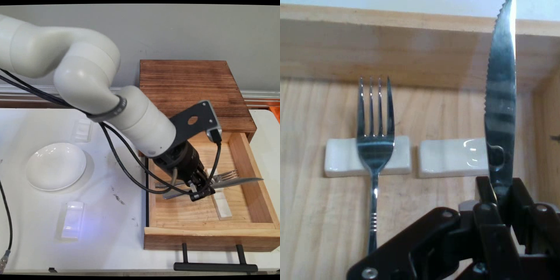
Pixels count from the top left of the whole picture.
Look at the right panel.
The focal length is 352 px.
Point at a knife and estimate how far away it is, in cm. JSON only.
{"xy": [500, 111], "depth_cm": 16.4}
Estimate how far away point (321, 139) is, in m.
0.337
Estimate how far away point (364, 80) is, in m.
0.355
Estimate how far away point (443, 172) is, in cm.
31.8
